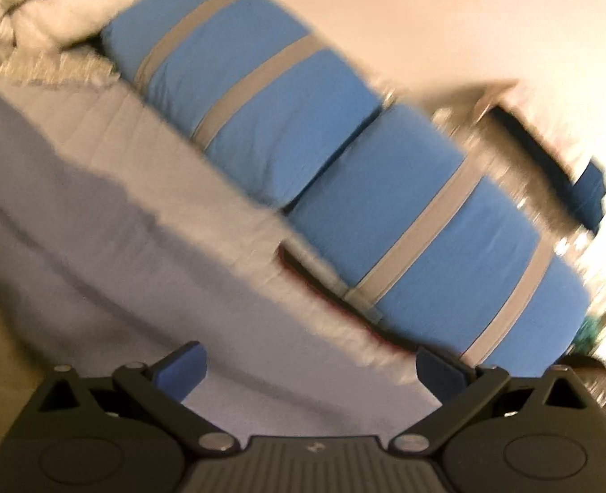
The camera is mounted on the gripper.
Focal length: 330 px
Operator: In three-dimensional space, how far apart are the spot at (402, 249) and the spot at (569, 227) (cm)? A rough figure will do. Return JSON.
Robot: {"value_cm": 45}
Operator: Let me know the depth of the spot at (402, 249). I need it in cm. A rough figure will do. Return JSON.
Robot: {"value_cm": 52}
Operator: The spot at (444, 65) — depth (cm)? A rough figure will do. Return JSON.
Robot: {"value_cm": 75}
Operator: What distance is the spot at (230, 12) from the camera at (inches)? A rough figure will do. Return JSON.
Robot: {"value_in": 21}
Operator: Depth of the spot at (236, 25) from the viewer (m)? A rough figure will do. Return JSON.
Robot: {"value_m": 0.53}
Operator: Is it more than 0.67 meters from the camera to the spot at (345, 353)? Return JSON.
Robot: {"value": false}
